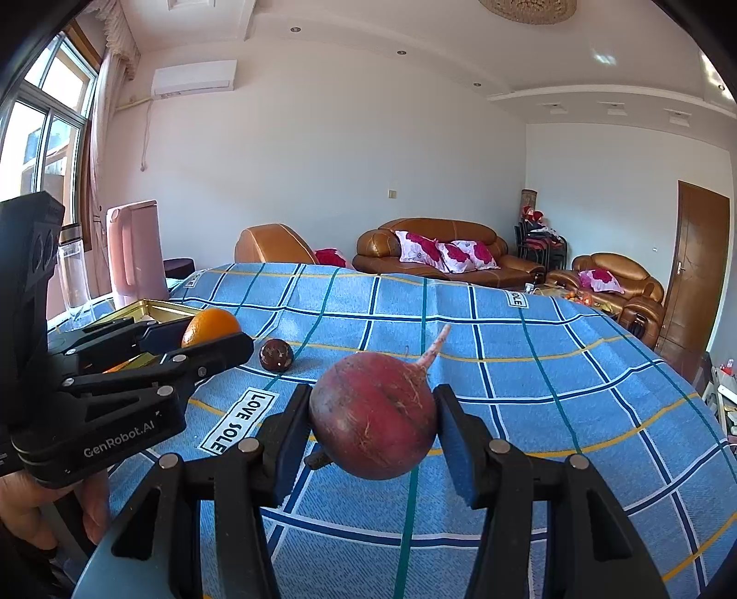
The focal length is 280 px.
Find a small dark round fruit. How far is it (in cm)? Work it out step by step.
Pixel: (277, 356)
Edges: (276, 338), (276, 372)
Span in pixels = 372 - 338 = 34 px
Physical span ≈ 3.9 cm
Depth = focal length × physical span / span in pixels = 280 × 3.9 / 34 = 32.1 cm
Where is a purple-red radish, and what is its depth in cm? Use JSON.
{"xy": [372, 406], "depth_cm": 9.1}
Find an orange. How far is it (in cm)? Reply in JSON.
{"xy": [213, 323], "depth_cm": 14.4}
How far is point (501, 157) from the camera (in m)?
3.338
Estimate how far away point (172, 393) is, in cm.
8.4
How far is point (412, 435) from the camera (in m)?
0.090
